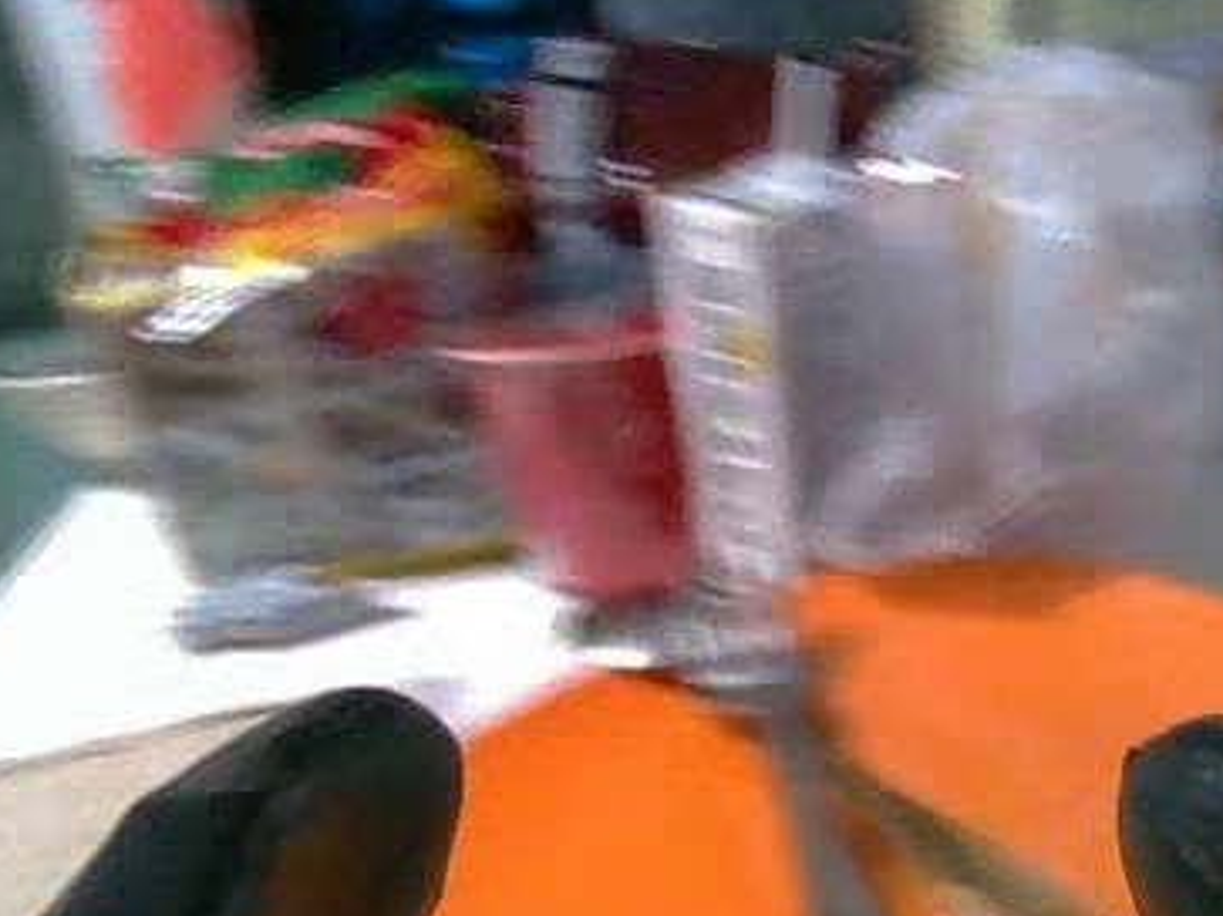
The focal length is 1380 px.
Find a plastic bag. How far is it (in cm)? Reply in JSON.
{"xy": [1036, 385], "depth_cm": 32.6}
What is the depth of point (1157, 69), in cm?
39.7
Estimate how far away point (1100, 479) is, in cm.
34.5
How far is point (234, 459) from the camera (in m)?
0.49
